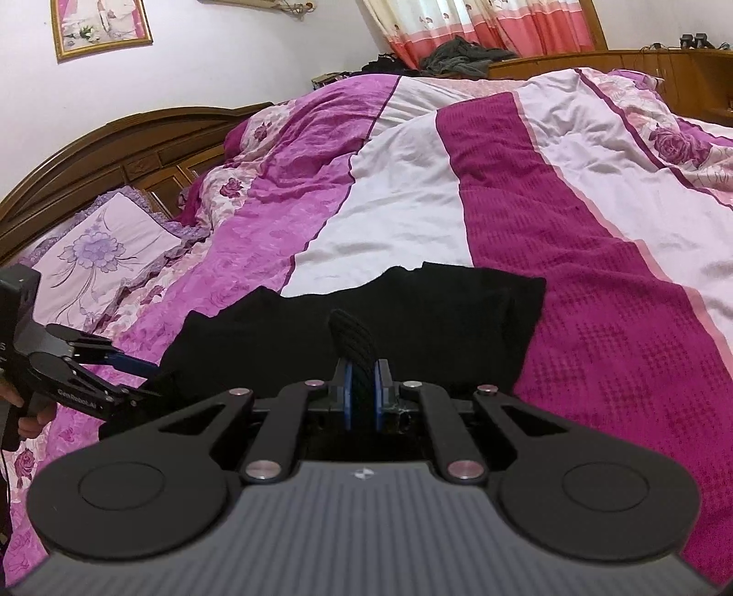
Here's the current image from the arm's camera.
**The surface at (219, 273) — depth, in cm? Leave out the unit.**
69.2

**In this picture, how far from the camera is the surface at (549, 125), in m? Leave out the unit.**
0.569

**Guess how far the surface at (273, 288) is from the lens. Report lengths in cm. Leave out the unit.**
54.7

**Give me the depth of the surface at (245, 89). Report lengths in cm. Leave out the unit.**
186.2

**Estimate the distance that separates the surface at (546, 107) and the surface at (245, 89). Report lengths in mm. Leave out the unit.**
1948

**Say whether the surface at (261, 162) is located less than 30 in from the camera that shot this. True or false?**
False

